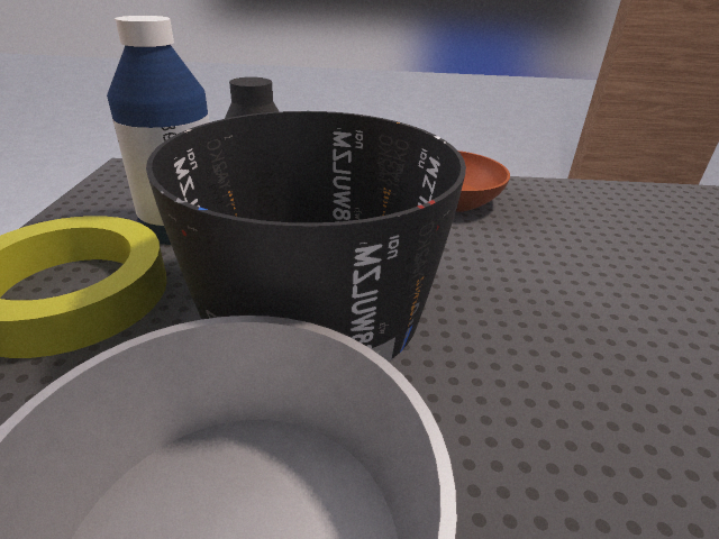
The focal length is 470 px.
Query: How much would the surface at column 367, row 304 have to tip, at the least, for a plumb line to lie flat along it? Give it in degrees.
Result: 8 deg
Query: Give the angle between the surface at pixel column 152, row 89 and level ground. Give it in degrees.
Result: 59 deg
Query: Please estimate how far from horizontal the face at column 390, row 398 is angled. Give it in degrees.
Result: 87 deg
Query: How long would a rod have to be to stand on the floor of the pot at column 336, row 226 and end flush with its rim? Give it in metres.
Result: 0.08 meters
